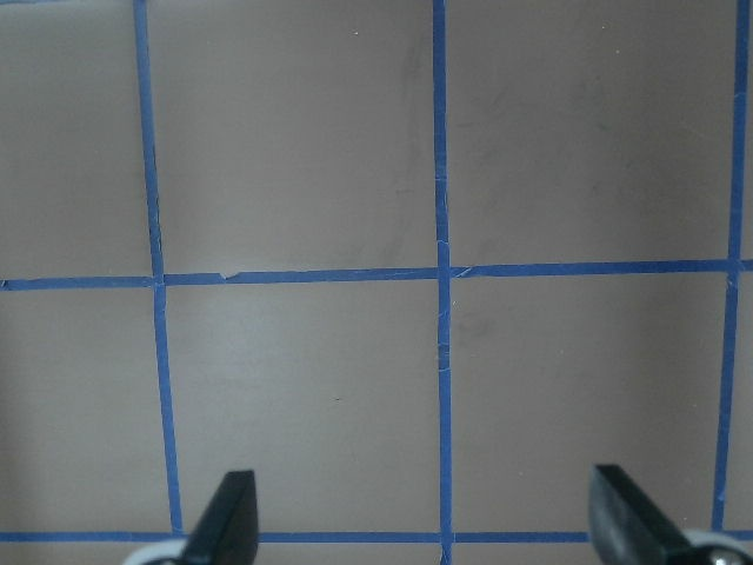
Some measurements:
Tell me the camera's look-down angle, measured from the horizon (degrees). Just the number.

82

